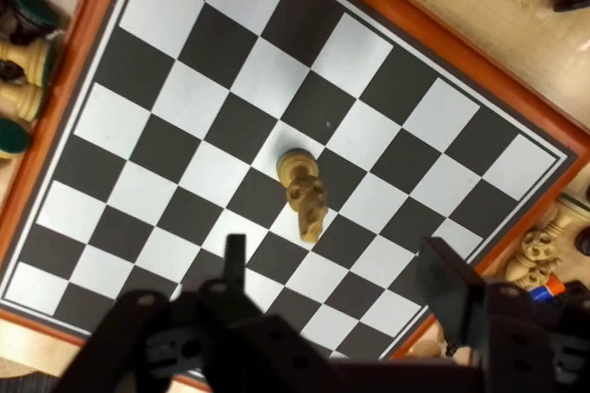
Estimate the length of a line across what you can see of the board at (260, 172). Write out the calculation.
Actual size ~ 40.3 cm
Edge pixels: (25, 159), (557, 190)
Size in the image = sqrt((557 - 25)**2 + (190 - 159)**2) = 533 px
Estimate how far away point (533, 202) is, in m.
0.346
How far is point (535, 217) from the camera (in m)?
0.360
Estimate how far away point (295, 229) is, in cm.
34.5
